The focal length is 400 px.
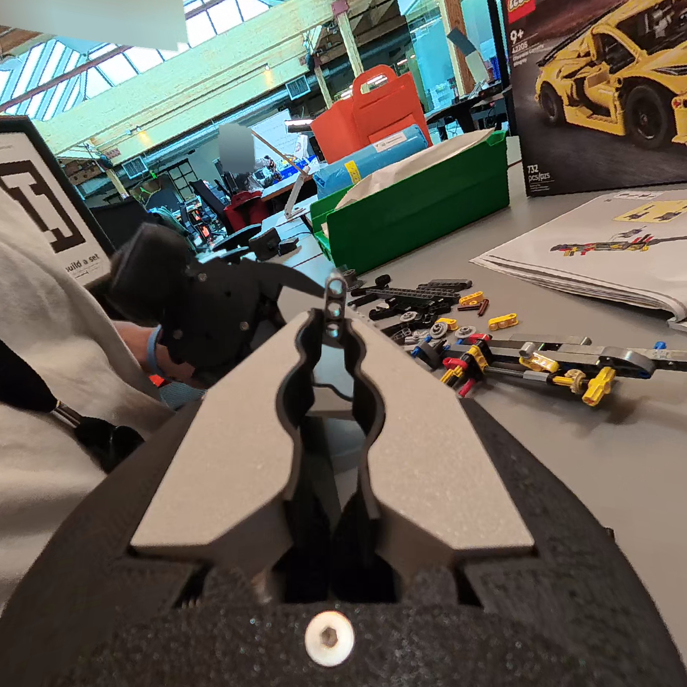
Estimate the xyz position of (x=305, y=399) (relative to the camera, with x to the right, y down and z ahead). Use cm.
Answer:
(-1.1, 1.6, 11.1)

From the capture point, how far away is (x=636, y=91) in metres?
0.45

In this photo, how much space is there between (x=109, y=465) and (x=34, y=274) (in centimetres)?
12.5

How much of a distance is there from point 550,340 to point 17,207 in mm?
367

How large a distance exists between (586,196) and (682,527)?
48.5 cm

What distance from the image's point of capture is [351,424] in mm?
309

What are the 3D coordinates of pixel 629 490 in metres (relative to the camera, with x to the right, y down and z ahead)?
(0.133, 0.069, 0.186)

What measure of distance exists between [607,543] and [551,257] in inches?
15.79

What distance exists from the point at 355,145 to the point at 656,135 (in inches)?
44.70

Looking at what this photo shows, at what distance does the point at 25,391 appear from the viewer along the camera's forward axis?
0.623 feet

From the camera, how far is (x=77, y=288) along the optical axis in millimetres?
275

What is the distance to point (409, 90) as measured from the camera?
1.43 m

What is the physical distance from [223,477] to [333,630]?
3.4 centimetres

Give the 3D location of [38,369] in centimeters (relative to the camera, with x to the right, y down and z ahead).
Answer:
(-16.4, 1.5, 20.9)

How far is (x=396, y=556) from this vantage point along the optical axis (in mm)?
70

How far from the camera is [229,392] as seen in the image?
3.78 inches

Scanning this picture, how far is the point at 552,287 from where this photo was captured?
0.37m

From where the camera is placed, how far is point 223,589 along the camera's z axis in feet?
0.18
